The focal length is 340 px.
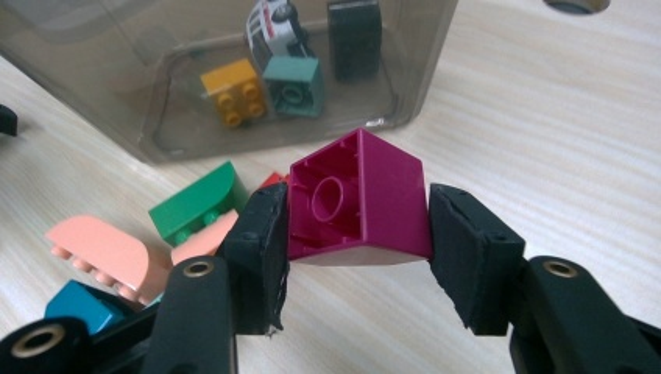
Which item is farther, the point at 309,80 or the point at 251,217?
the point at 309,80

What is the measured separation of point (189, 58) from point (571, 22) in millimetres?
282

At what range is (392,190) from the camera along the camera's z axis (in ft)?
0.286

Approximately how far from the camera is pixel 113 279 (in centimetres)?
15.7

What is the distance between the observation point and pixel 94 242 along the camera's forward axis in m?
0.162

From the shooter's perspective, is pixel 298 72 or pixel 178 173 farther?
pixel 178 173

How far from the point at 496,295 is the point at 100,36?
6.44 inches

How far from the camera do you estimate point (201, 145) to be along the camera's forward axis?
20.7cm

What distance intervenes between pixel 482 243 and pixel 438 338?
0.108 metres

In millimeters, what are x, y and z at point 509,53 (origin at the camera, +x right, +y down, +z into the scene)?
(132, -98, 248)

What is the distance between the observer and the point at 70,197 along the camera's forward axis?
0.218 metres

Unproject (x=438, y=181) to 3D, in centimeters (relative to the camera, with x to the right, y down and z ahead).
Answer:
(6.4, -0.3, 19.8)

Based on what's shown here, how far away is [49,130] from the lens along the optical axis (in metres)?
0.252

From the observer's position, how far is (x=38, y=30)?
0.129 meters

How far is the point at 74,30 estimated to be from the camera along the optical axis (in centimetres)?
13.0

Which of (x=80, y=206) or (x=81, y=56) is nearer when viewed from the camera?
(x=81, y=56)

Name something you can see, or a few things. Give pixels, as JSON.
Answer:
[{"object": "magenta brick", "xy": [357, 201]}]

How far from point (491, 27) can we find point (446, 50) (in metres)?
0.046
